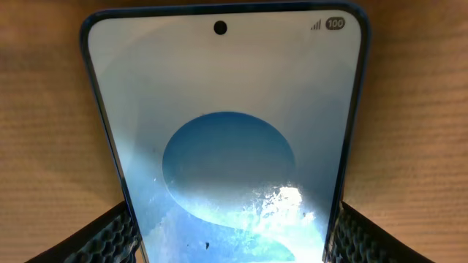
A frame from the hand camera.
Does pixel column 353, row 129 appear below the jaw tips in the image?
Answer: No.
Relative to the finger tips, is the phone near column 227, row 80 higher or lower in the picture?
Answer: In the picture, the phone near column 227, row 80 appears higher than the finger tips.
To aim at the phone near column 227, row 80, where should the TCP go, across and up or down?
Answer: Move 1 mm to the left and 56 mm up to align with the phone.
